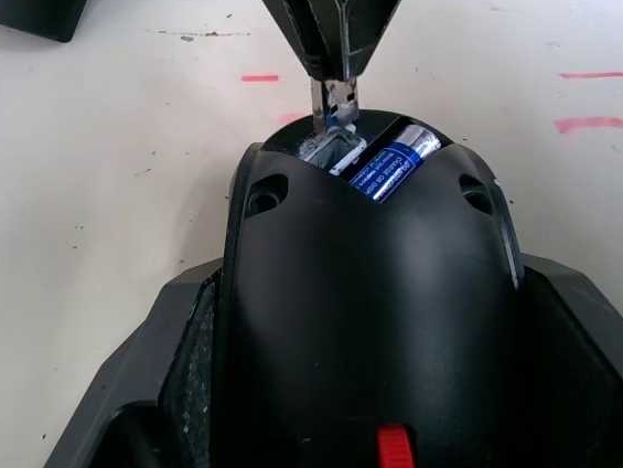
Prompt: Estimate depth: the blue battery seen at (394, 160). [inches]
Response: approximately 3in

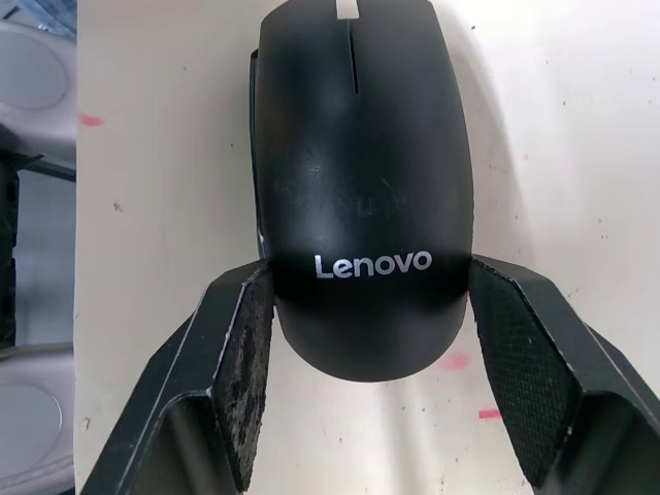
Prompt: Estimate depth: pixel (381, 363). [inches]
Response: approximately 4in

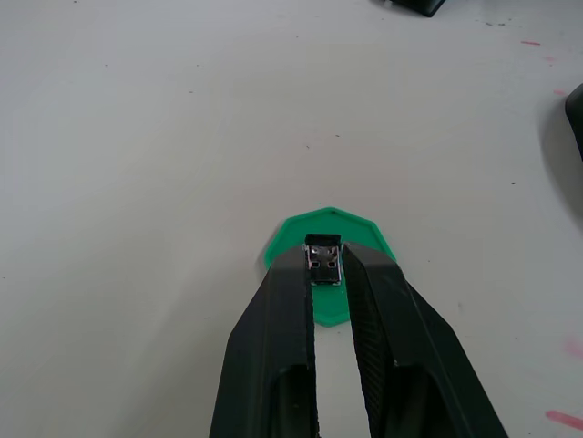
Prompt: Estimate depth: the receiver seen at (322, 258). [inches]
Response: approximately 5in

